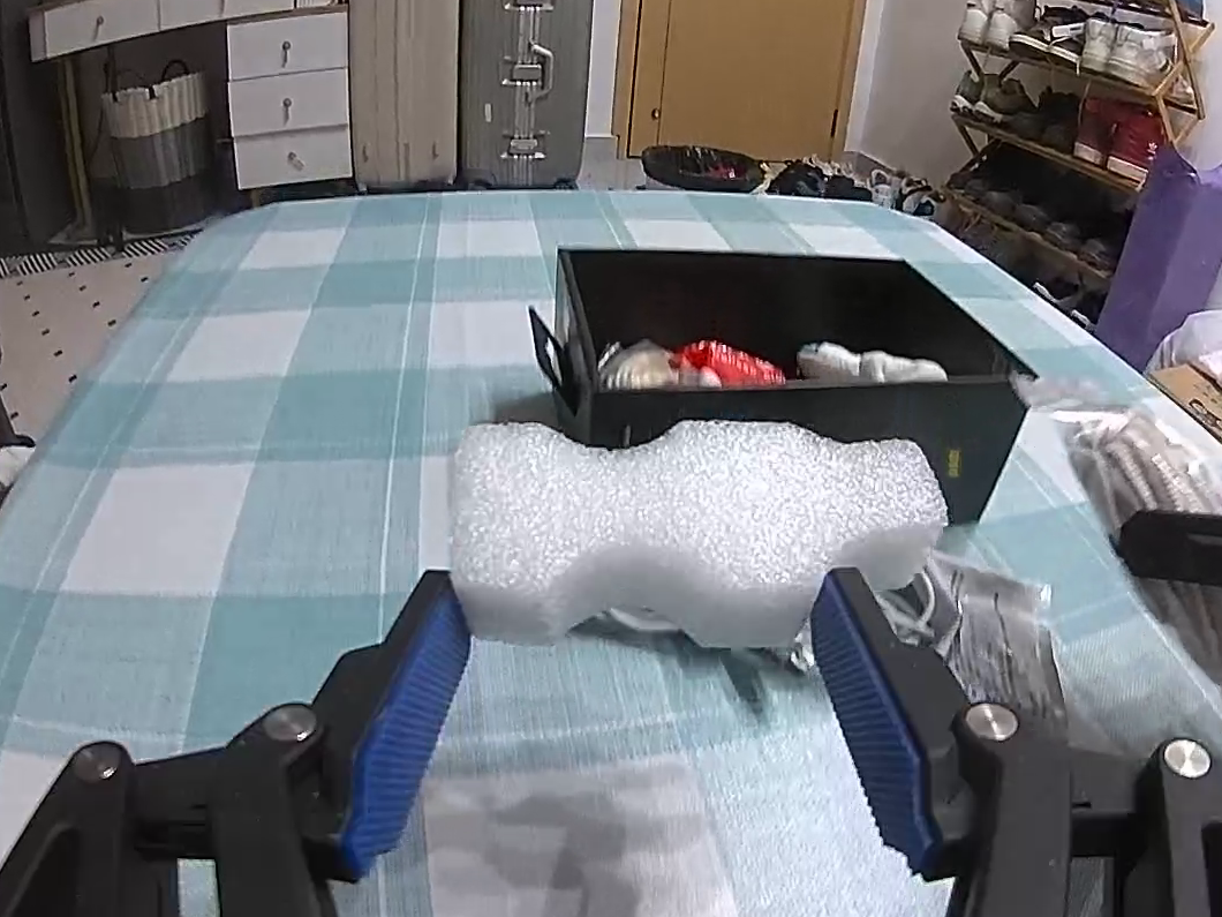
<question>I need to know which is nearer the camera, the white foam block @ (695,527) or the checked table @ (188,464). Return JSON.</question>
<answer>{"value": "white foam block"}</answer>
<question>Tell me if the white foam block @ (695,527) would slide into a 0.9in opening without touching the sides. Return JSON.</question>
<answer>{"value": false}</answer>
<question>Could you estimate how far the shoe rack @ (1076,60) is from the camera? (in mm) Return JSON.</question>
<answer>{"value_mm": 1222}</answer>
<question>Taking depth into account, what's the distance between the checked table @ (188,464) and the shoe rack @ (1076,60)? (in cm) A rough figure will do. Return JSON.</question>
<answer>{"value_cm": 169}</answer>
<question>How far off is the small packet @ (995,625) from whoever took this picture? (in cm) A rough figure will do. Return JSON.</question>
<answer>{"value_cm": 23}</answer>
